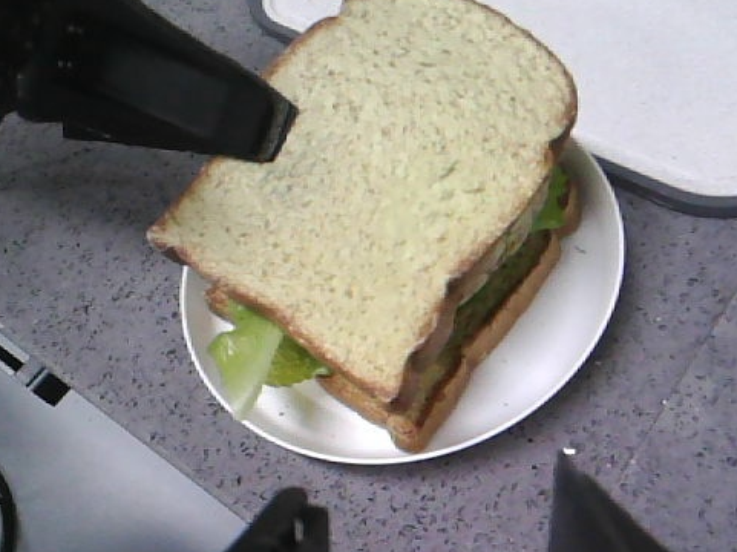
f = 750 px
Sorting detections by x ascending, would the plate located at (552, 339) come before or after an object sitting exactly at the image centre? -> after
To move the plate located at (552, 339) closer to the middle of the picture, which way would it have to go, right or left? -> left
